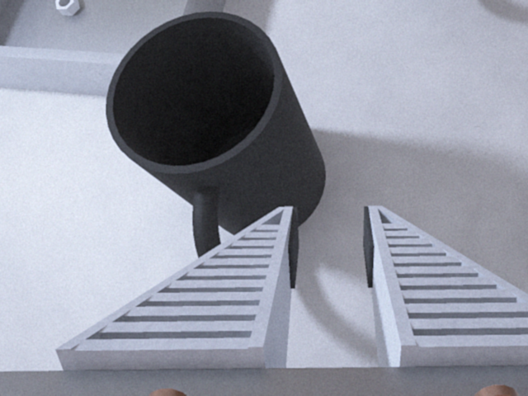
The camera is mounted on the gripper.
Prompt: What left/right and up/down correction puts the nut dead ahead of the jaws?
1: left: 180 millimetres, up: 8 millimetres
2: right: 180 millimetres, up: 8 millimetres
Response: 1

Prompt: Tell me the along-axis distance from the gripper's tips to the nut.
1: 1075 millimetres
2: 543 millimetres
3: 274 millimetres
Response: 3

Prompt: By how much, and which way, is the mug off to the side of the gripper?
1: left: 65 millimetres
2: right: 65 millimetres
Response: 1

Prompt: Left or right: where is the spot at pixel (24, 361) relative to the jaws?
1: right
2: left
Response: 2

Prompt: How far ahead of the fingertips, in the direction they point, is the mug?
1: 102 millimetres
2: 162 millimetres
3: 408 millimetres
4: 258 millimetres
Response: 2

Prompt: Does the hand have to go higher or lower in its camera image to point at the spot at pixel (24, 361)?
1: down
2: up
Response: 1

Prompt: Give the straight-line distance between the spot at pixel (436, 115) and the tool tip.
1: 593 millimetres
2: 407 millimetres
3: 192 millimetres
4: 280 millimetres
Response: 3

